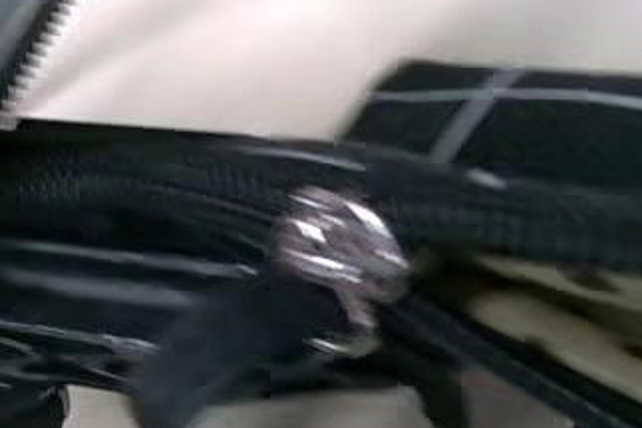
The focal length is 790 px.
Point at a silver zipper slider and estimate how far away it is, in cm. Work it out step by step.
Position in the image: (334, 241)
Edge pixels: (308, 188), (379, 344)
Size in pixels = √((379 − 308)² + (344 − 188)²) = 171 px
True size ≈ 1.7 cm
Distance = focal length × true size / size in pixels = 790 × 1.7 / 171 = 7.9 cm
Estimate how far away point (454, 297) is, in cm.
7.0
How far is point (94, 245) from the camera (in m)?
0.086
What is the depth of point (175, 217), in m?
0.082
